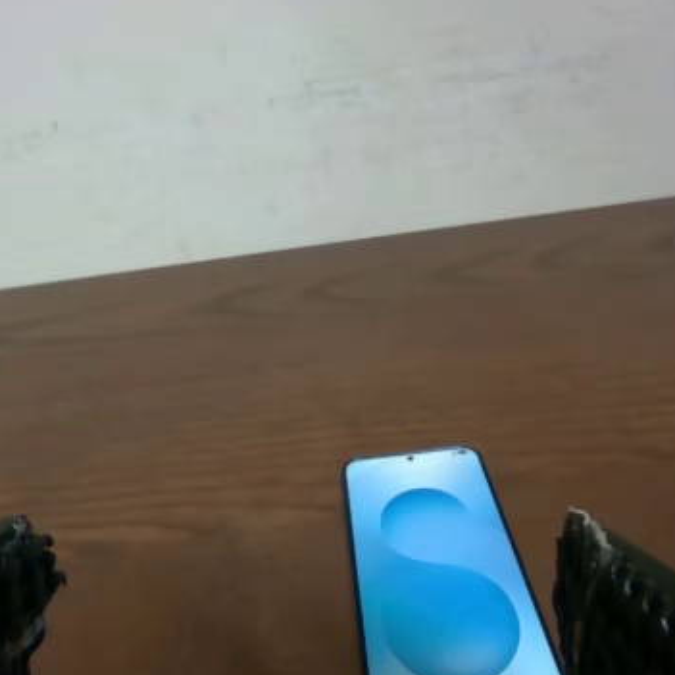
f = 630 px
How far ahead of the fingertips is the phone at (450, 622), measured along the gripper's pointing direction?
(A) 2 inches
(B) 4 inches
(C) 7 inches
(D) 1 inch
B
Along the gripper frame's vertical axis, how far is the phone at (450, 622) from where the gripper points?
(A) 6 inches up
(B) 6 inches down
B
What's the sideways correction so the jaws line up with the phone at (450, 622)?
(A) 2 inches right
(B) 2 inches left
A
